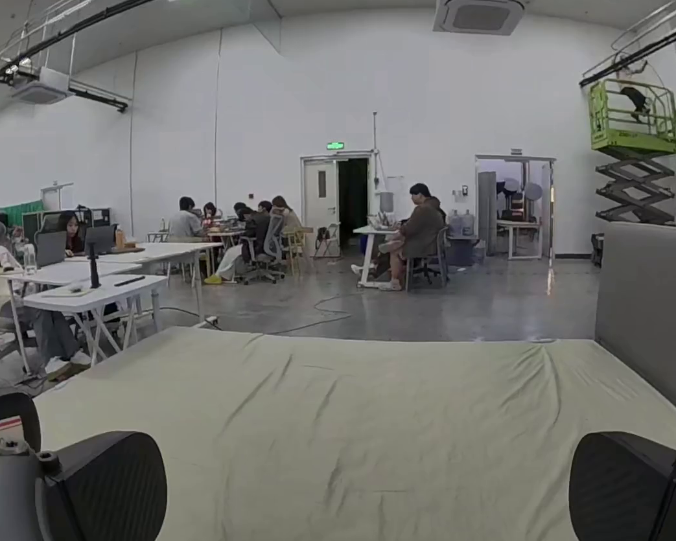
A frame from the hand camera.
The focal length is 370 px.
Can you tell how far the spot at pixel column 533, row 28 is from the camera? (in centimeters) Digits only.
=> 592.6
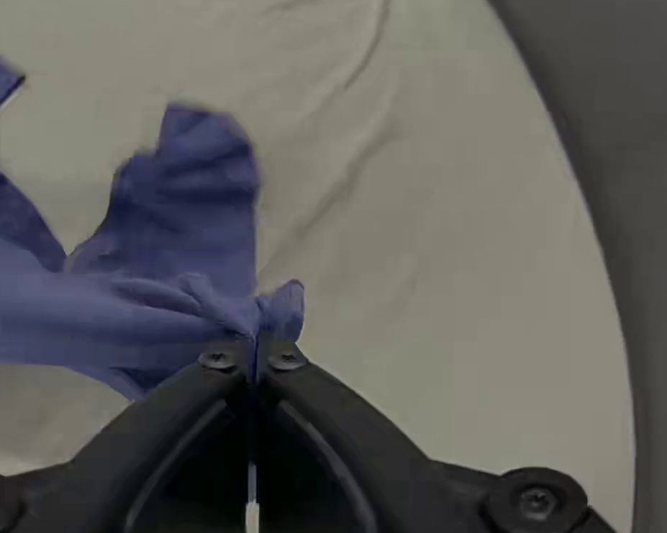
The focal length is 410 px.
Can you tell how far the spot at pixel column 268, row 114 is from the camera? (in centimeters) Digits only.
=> 42.9
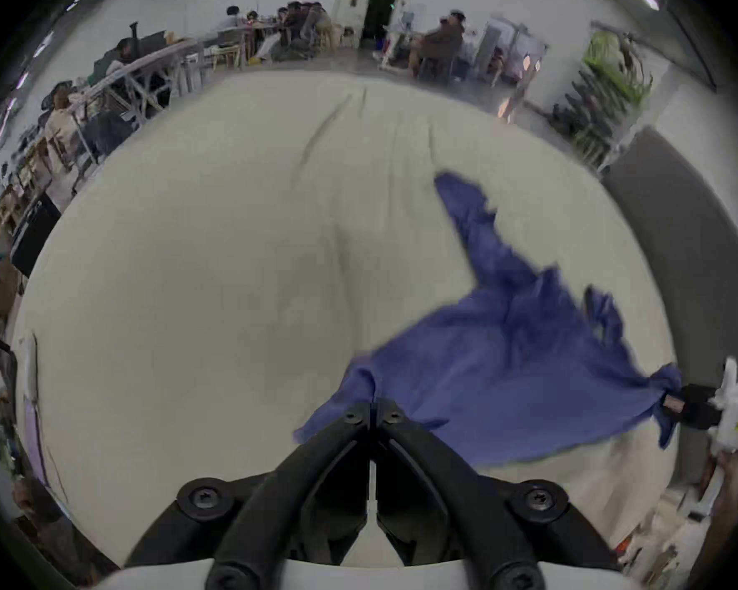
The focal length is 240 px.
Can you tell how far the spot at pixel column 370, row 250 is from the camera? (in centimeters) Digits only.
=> 27.1
